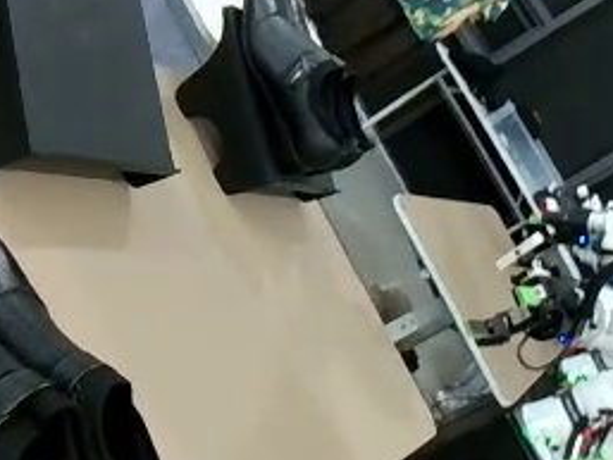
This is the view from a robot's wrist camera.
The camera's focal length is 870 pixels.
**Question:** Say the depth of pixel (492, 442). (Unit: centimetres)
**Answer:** Around 202.6 centimetres.

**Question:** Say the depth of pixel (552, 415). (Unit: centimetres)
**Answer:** Around 206.2 centimetres.

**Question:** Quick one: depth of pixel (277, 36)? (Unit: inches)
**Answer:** Around 42.7 inches.

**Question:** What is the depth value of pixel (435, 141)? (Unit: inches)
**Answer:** Around 196.9 inches.

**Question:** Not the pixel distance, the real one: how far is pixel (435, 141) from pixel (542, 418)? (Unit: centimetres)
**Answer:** Around 311.8 centimetres.

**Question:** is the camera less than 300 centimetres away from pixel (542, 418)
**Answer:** Yes.

